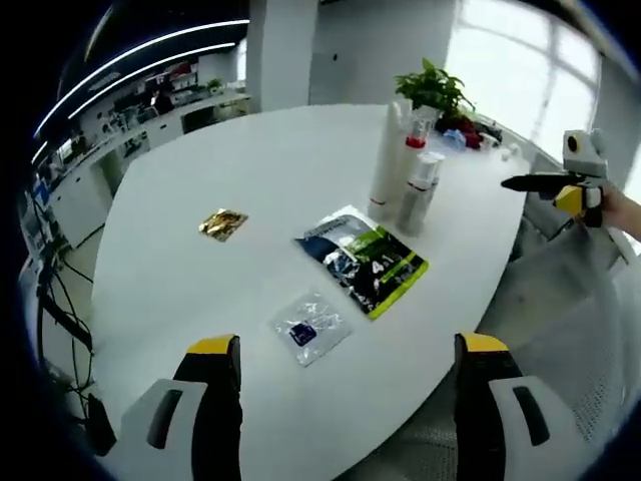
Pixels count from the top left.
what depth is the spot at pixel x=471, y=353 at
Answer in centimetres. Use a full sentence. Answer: The spot at pixel x=471, y=353 has a depth from the camera of 7.6 centimetres.
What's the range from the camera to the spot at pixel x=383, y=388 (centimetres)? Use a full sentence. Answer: The spot at pixel x=383, y=388 appears at a camera distance of 16.6 centimetres.
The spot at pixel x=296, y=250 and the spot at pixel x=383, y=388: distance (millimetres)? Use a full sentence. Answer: From the spot at pixel x=296, y=250 to the spot at pixel x=383, y=388 it is 196 millimetres.
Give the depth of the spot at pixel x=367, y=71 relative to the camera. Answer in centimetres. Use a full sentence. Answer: Seen from the camera, the spot at pixel x=367, y=71 lies at a depth of 206.9 centimetres.
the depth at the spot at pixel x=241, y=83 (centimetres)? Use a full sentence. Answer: The camera is separated from the spot at pixel x=241, y=83 by 314.1 centimetres.
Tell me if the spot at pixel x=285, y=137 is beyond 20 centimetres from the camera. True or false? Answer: True
